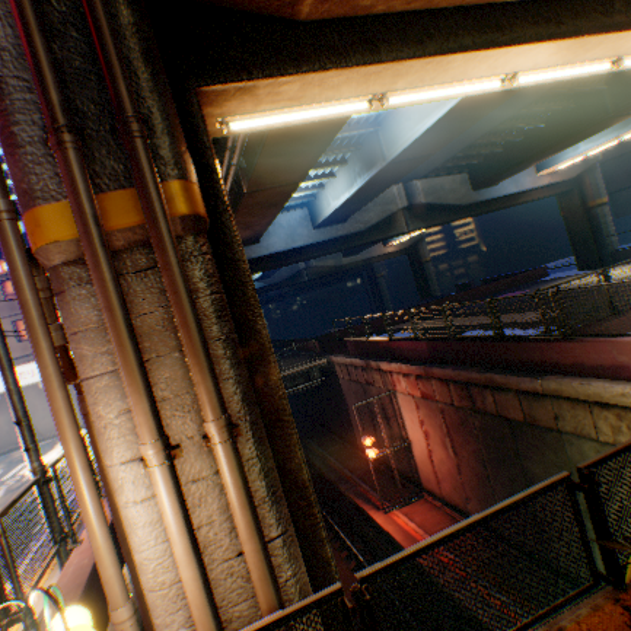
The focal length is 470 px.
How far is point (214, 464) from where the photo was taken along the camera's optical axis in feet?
14.3

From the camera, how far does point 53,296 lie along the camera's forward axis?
15.6ft

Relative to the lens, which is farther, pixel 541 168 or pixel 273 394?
pixel 541 168

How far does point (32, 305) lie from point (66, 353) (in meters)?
0.60

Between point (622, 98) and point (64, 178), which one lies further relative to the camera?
point (622, 98)

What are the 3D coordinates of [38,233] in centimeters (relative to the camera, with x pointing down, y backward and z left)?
(-70, -402, 235)

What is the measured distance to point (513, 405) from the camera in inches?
520

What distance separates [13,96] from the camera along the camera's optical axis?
3.97 metres

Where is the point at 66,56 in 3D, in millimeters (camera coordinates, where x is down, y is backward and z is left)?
(-2268, -4085, 2170)

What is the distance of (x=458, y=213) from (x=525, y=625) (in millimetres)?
29751

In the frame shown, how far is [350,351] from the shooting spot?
26113mm

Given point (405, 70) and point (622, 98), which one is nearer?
point (405, 70)

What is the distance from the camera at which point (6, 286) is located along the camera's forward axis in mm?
34091

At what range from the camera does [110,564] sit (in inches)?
177

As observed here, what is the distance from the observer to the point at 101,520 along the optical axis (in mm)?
4494

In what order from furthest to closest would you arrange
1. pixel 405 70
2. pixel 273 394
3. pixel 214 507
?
pixel 405 70
pixel 273 394
pixel 214 507

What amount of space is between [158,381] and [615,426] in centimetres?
998

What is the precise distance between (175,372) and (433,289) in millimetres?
57140

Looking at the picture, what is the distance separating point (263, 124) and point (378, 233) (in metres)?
23.9

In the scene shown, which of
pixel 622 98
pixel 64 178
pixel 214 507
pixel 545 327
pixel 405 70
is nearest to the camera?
pixel 64 178

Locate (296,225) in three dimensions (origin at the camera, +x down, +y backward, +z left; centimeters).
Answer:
(-524, -2682, 106)

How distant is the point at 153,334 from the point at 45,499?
16.4 feet

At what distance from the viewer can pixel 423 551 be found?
417 centimetres
